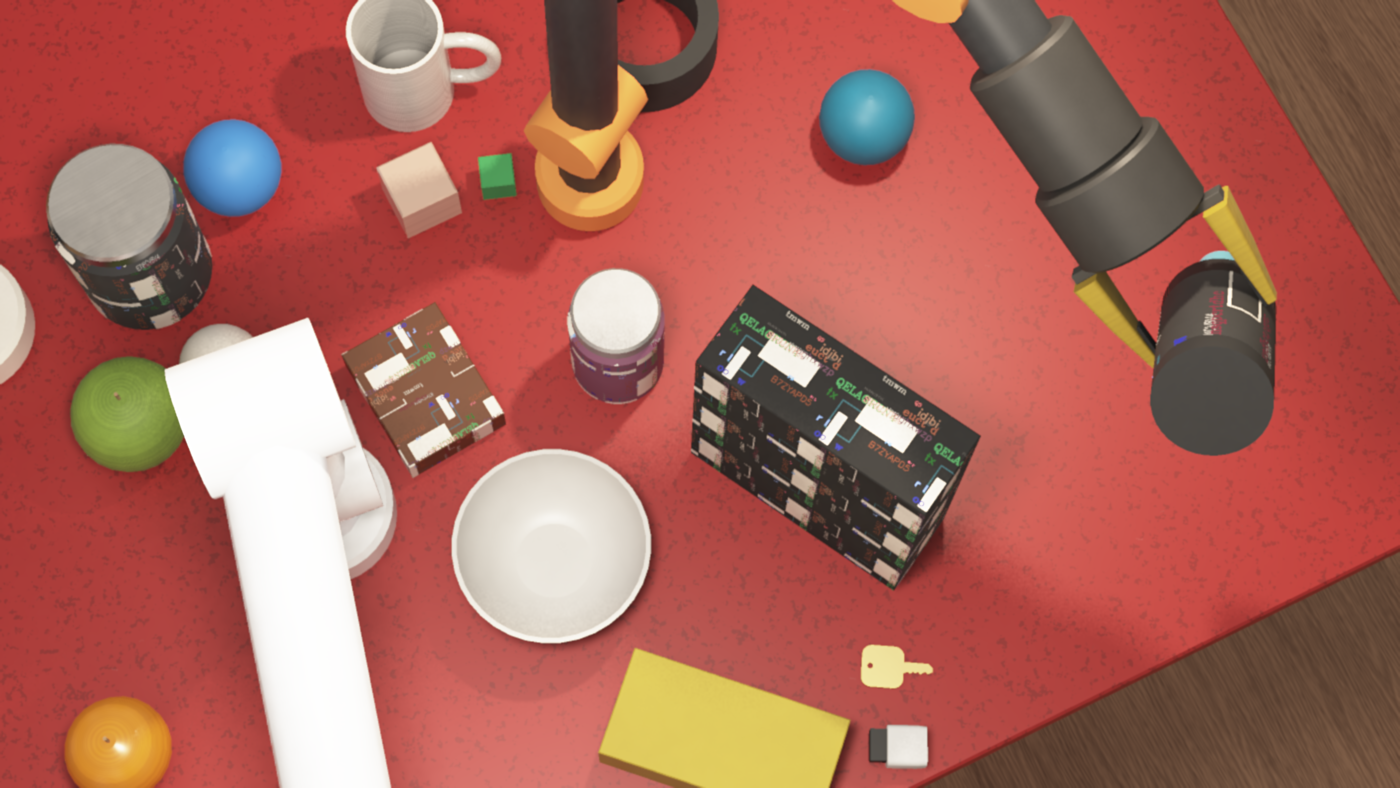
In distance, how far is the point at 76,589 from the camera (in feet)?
5.429

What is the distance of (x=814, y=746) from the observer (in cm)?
159.0

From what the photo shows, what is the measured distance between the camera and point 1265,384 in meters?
1.289

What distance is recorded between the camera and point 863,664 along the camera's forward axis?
1645mm

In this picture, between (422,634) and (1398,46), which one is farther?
(1398,46)

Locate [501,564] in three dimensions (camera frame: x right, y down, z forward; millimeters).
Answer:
(-133, 114, 1659)

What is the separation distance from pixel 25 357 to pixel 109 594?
0.583 feet

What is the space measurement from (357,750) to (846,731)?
16.56 inches

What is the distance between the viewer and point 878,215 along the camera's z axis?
1744mm

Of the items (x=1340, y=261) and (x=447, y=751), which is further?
(x=1340, y=261)

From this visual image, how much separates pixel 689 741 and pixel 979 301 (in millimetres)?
377

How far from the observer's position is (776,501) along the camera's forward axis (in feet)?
5.435

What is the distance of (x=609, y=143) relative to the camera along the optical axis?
1617 mm

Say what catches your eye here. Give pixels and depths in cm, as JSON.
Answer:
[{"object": "jar", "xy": [129, 236], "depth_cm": 158.7}, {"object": "mug", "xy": [403, 46], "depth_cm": 176.5}]

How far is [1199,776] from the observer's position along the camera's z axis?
8.192ft

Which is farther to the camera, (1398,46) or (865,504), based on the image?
(1398,46)

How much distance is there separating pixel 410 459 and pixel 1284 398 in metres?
0.600

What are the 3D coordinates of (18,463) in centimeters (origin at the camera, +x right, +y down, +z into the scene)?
(-46.2, 4.7, 168.0)
